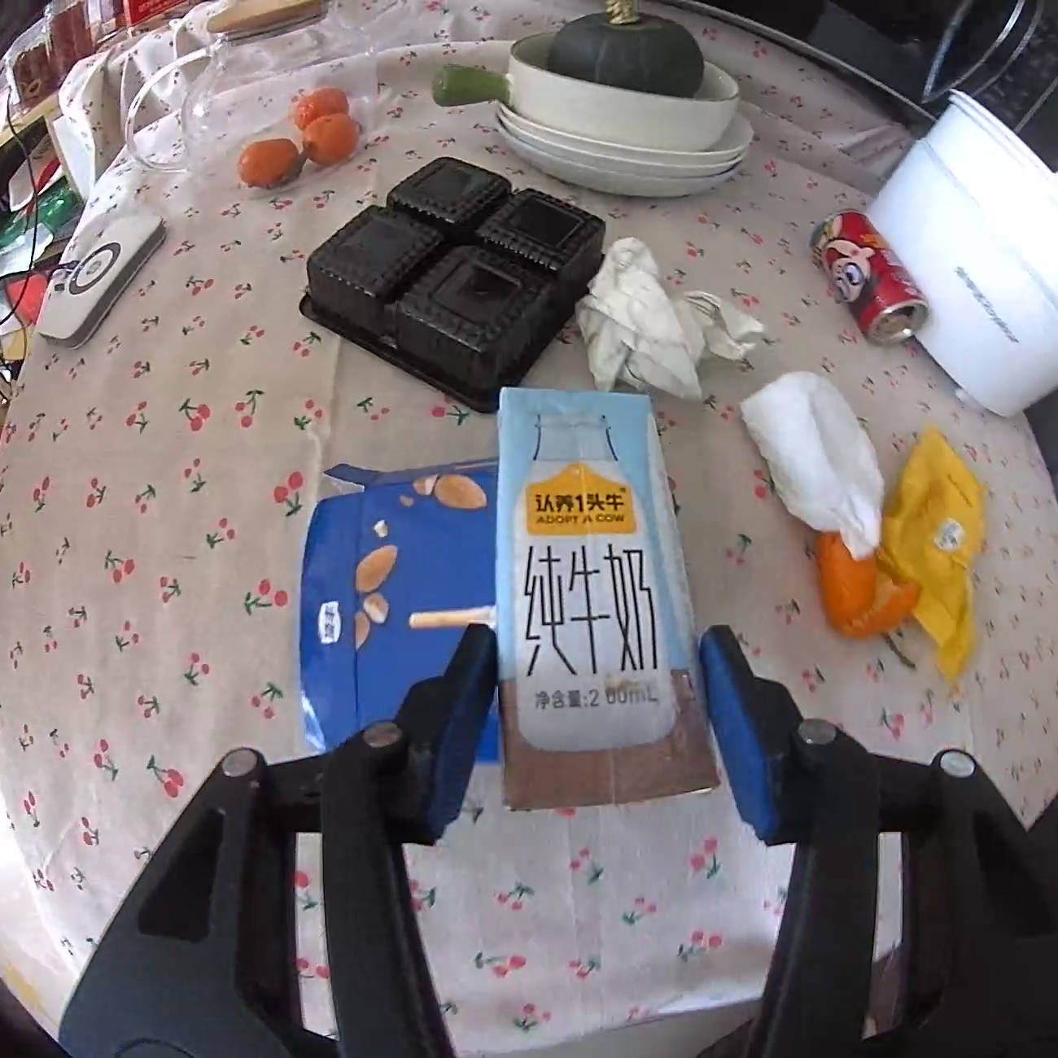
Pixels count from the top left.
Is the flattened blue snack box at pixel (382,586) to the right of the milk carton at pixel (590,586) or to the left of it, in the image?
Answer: left
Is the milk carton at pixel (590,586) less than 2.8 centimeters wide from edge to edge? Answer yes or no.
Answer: no
